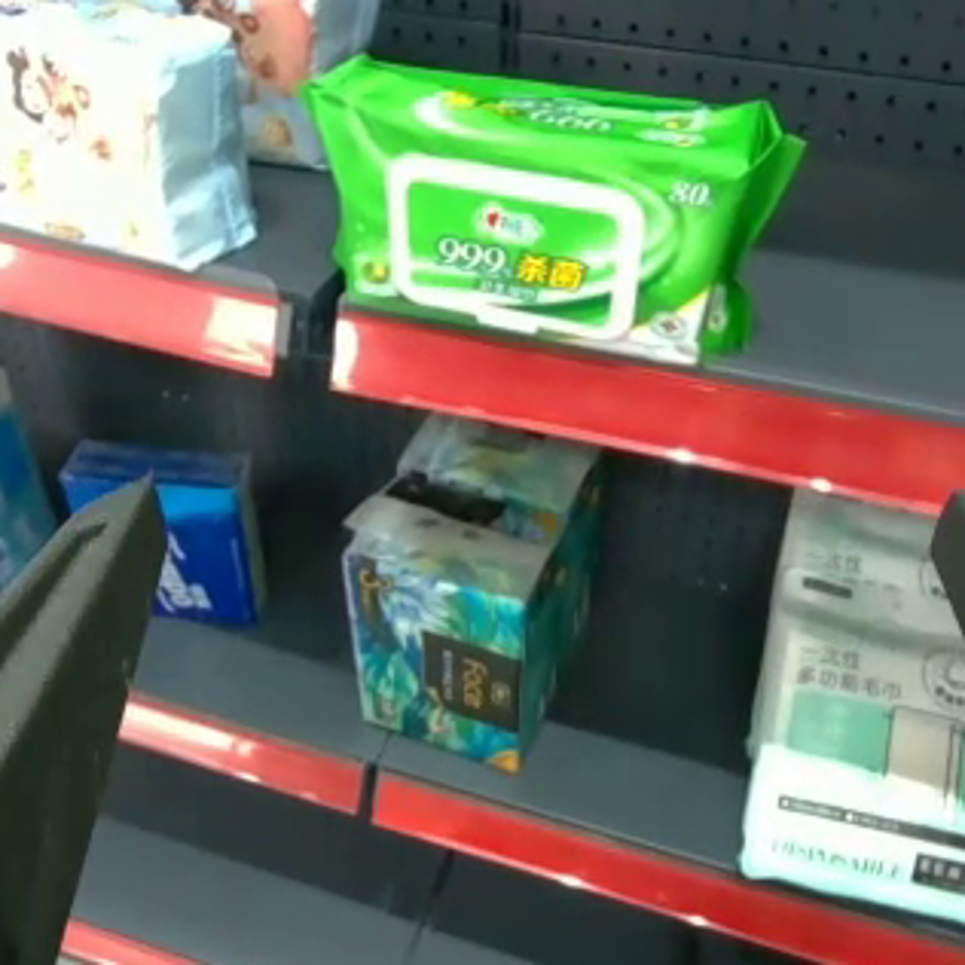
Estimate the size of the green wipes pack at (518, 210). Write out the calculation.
Physical span ≈ 18.3 cm
Endpoints: (341, 190), (756, 238)
Apparent span = √((756 - 341)² + (238 - 190)²) = 418 px
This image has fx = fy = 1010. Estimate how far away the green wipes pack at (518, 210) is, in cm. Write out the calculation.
Distance = focal length × physical span / apparent span = 1010 × 18.3 / 418 = 44.2 cm
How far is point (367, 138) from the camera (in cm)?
43.2
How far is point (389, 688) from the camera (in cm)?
73.6
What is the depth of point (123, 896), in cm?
100.2
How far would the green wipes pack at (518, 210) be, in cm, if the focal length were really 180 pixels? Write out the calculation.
Distance = focal length × physical span / apparent span = 180 × 18.3 / 418 = 7.9 cm
